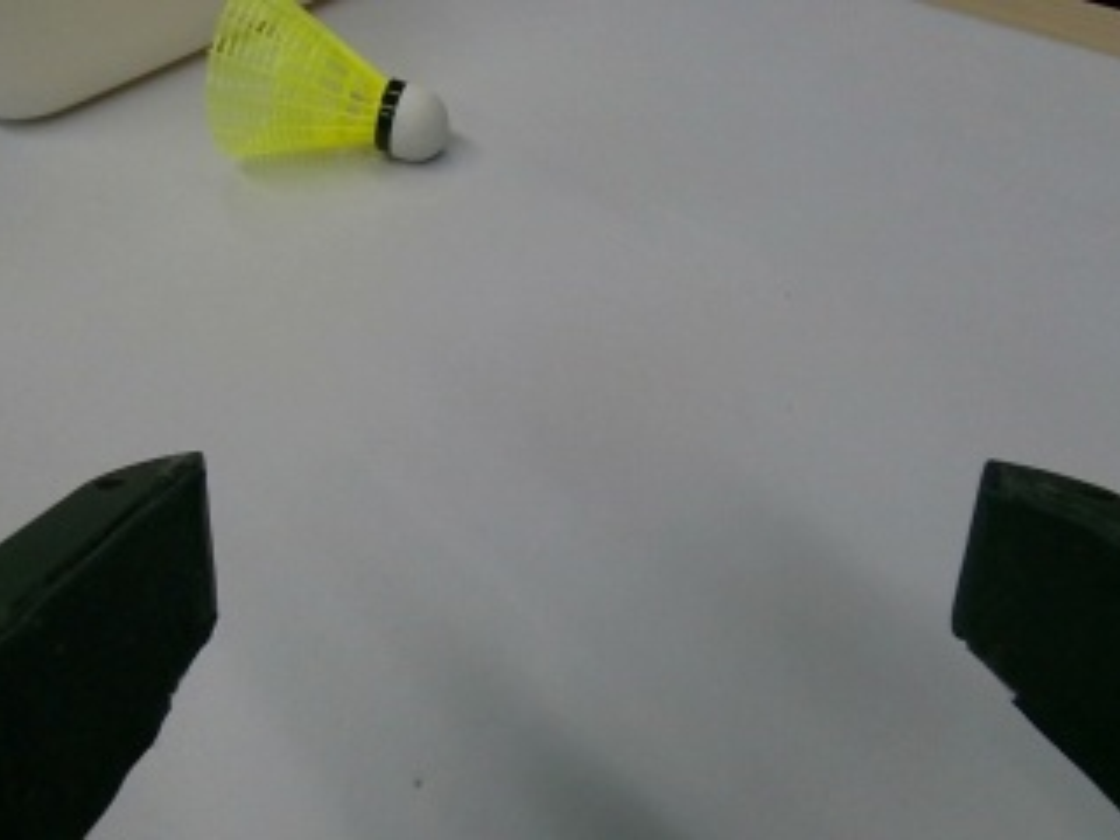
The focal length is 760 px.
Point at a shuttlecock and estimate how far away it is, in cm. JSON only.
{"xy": [313, 85], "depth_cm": 27.1}
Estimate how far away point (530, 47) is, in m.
0.342
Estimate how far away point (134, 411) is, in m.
0.222
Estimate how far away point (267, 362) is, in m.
0.229
